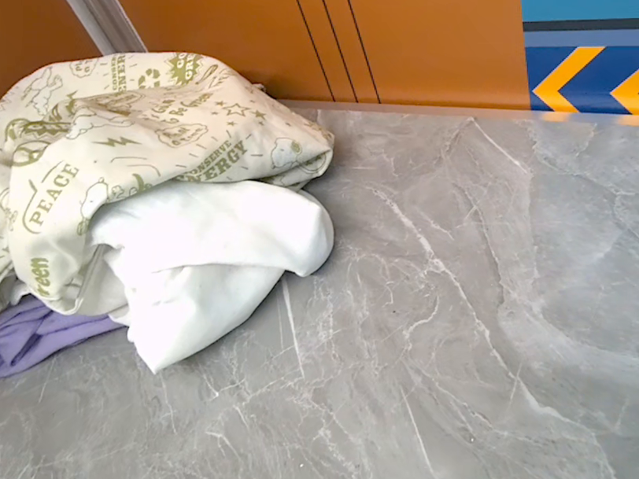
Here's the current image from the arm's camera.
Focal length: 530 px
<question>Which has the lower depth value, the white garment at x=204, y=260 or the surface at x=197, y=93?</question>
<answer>the white garment at x=204, y=260</answer>
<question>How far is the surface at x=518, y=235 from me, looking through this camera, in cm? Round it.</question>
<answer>42 centimeters</answer>
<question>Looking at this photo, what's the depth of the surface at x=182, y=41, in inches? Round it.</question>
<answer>33 inches</answer>
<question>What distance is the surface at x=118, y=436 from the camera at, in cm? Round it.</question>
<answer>45 centimeters</answer>
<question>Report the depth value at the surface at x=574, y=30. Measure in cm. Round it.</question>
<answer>48 centimeters</answer>
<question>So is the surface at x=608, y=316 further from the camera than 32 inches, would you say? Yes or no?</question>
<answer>no</answer>
